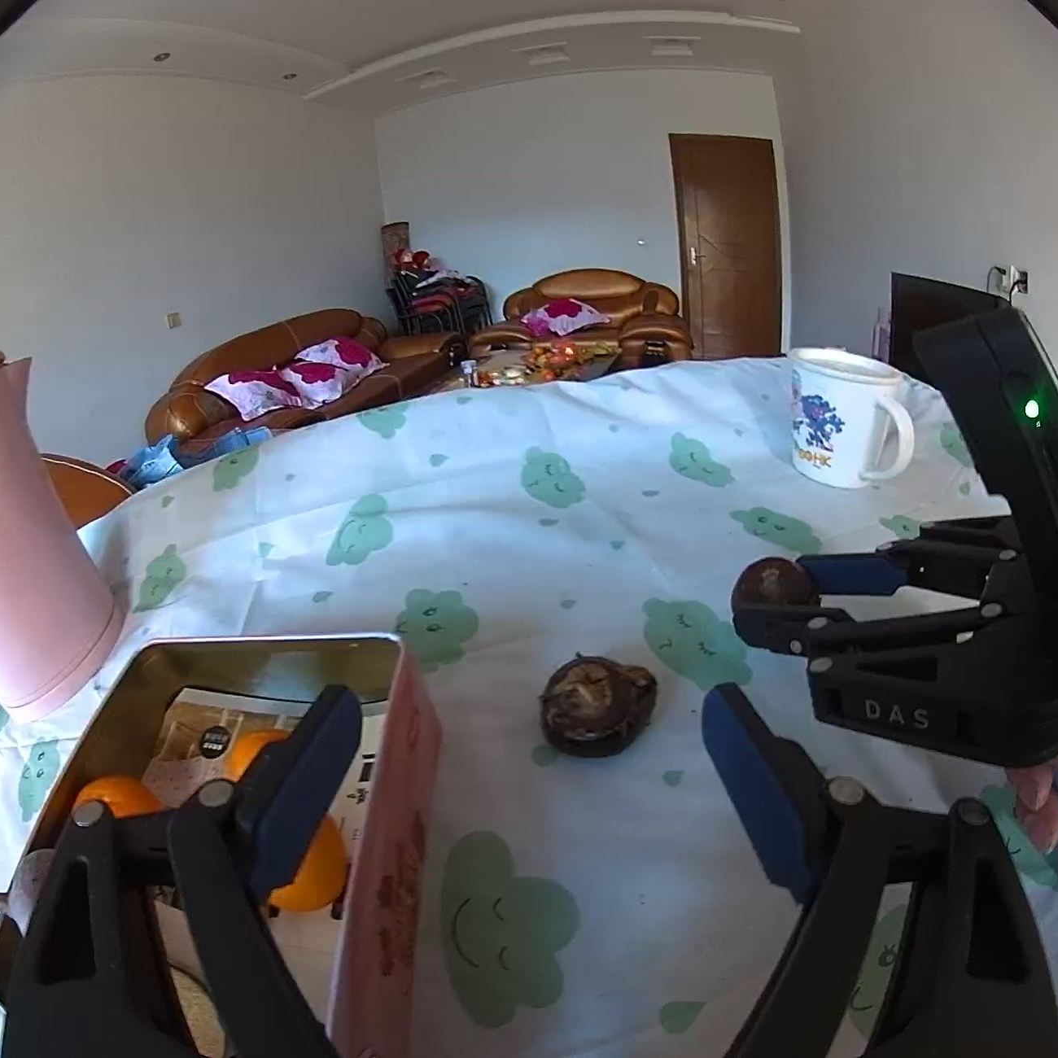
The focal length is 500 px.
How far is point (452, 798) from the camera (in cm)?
16.8
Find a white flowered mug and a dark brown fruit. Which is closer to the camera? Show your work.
White flowered mug: pixel (845, 395), depth ≈ 29.5 cm
Dark brown fruit: pixel (596, 703), depth ≈ 17.2 cm
Compare the depths: 17.2 < 29.5
Closer to the camera: dark brown fruit
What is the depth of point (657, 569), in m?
0.271
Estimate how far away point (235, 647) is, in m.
0.187
